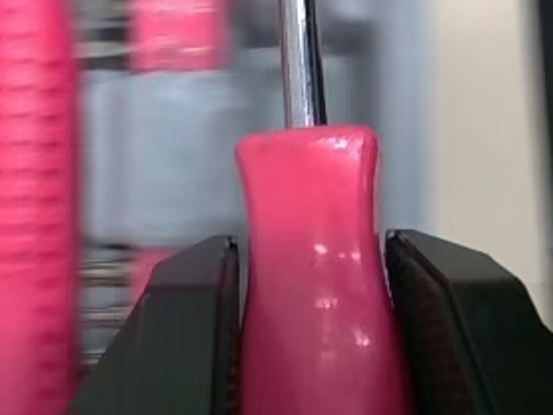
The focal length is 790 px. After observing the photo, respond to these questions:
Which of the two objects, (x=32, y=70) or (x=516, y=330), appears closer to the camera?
(x=516, y=330)

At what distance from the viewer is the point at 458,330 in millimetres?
72

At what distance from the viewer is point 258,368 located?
0.084 m

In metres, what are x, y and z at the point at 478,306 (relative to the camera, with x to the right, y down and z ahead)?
(0.019, 0.009, 0.074)

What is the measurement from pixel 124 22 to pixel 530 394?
10.0 centimetres

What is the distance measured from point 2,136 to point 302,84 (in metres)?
0.053

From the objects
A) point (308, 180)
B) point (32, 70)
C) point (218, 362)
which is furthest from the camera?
point (32, 70)

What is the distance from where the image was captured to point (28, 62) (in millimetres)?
130

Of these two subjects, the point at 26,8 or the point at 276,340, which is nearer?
the point at 276,340

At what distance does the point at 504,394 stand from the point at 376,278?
2.5 cm

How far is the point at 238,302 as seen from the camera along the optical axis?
93mm

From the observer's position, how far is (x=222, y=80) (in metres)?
0.136

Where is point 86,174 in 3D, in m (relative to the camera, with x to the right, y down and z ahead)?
(-0.034, -0.006, 0.137)

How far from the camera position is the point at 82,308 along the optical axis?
0.134 meters

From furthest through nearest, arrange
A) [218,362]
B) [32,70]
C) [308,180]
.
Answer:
[32,70] > [308,180] > [218,362]

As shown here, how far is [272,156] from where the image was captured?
0.311 feet

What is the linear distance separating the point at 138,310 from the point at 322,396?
0.021 m

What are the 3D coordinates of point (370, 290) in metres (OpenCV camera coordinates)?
(0.010, 0.009, 0.086)

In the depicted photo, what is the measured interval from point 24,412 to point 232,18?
75 millimetres

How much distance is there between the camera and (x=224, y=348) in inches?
2.79

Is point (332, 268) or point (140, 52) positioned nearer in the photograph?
point (332, 268)

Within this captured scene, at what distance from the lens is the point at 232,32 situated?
13.7 centimetres
